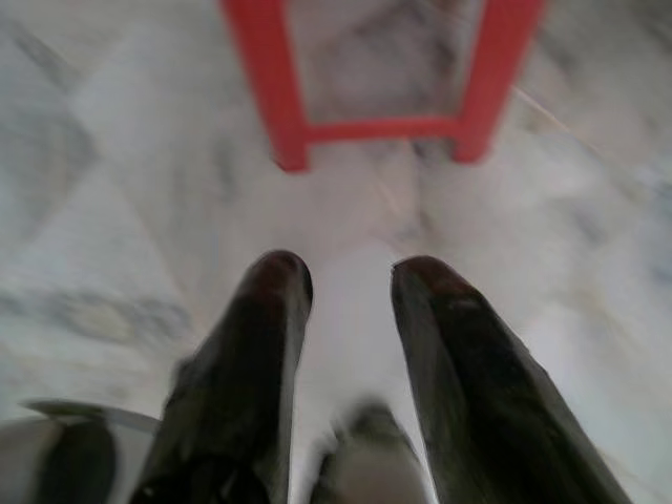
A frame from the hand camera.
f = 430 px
Query: Check whether the distance from the camera to pixel (x=496, y=289) is below 30 centimetres.
[A] Yes
[B] No
Result: B
Query: Check the photo: how much farther is pixel (x=76, y=64) than pixel (x=531, y=181)?
[A] 42.4 centimetres
[B] 19.4 centimetres
Result: B
Query: distance camera pixel (x=392, y=151)
[A] 151.3 centimetres
[B] 68.8 centimetres
Result: B
Query: From where this photo was taken, how far away is pixel (x=20, y=303)?
[A] 30.5 centimetres
[B] 47.3 centimetres
[C] 73.4 centimetres
Result: C
Query: What's the z-distance of pixel (x=36, y=219) from the camera?
[A] 202.6 centimetres
[B] 77.8 centimetres
[C] 125.5 centimetres
Result: B
Query: how far is pixel (x=261, y=242) from pixel (x=531, y=181) in real life
[A] 12.0 centimetres
[B] 6.3 centimetres
[C] 22.8 centimetres
[D] 43.6 centimetres
Result: D
Query: What is the depth value of pixel (x=261, y=242)?
[A] 328.4 centimetres
[B] 150.0 centimetres
[C] 718.9 centimetres
[D] 68.5 centimetres
Result: D
